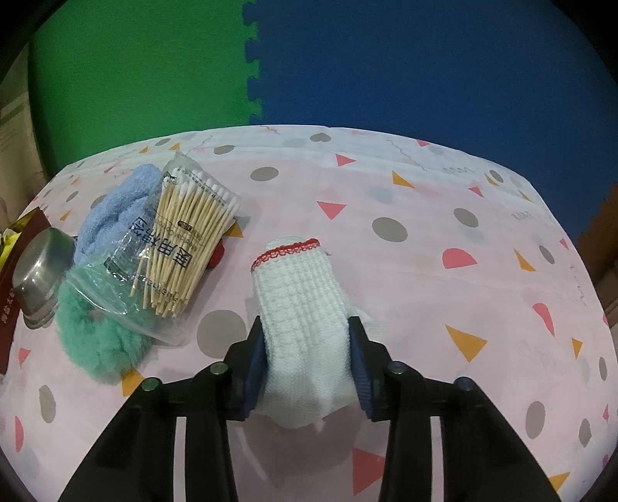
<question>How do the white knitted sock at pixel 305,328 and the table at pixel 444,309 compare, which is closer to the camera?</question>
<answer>Pretty sure it's the white knitted sock.</answer>
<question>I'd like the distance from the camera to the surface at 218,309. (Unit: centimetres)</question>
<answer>Looks like 14.2 centimetres.</answer>
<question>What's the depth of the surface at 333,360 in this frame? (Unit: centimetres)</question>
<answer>It's about 10.1 centimetres away.</answer>
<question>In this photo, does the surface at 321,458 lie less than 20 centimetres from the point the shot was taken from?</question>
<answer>Yes</answer>
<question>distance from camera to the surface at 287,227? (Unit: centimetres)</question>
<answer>19.1 centimetres, roughly.</answer>
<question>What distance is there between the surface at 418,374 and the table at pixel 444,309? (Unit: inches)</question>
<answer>They're about 3.6 inches apart.</answer>
